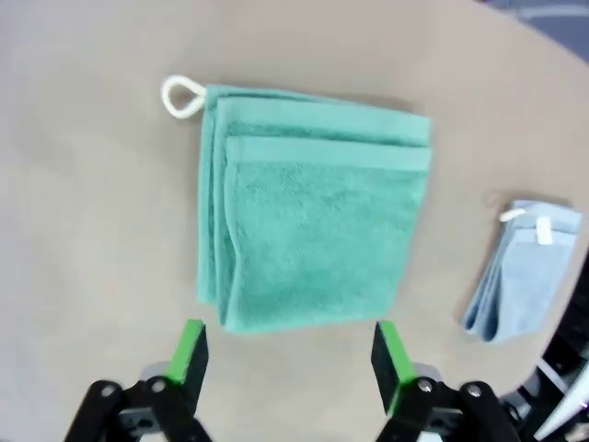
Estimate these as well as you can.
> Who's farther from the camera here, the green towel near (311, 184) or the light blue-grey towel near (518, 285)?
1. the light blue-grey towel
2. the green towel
1.
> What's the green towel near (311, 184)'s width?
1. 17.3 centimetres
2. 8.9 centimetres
1.
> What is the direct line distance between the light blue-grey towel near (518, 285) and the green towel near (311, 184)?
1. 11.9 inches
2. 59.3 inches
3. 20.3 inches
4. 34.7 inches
1.
